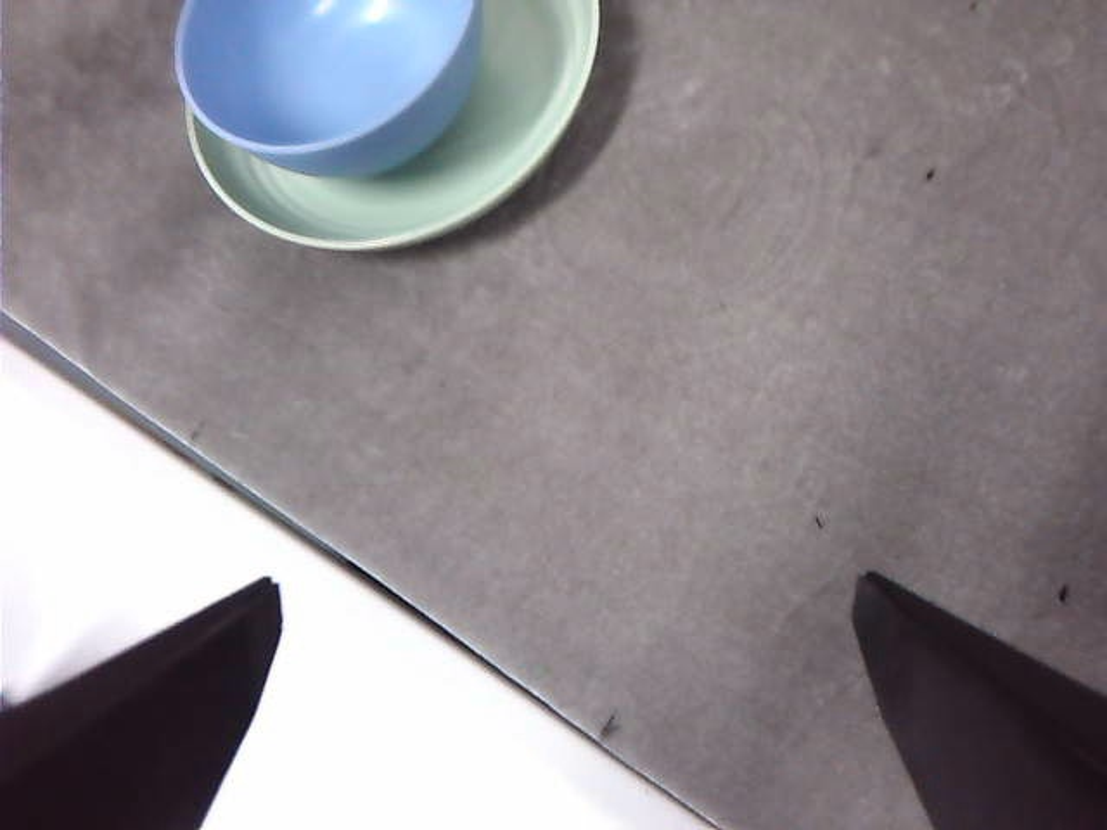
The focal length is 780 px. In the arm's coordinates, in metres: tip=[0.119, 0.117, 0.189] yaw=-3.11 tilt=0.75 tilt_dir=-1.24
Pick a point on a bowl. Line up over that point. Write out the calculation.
Bowl: pixel (329, 80)
Where the gripper would land: (691, 650)
Error right in the picture ≈ -0.162 m
Error up in the picture ≈ 0.265 m
Picture right, in the arm's axes = (cos(yaw), sin(yaw)) = (cos(-3.11), sin(-3.11)) = (-1.000, -0.032)
Picture up, in the arm's axes = (-sin(yaw), cos(yaw)) = (0.032, -1.000)
Move = error right × picture right + error up × picture up = -0.162 × (-1.000, -0.032) + 0.265 × (0.032, -1.000) = (0.170, -0.260) m
Target = tip + move = (0.119, 0.117) + (0.170, -0.260) = (0.289, -0.143) m
Length of the move = √(0.170² + (-0.260)²) = 0.311 m
Lined up already (within 0.02 m)? 0.311 ≥ 0.02, so no
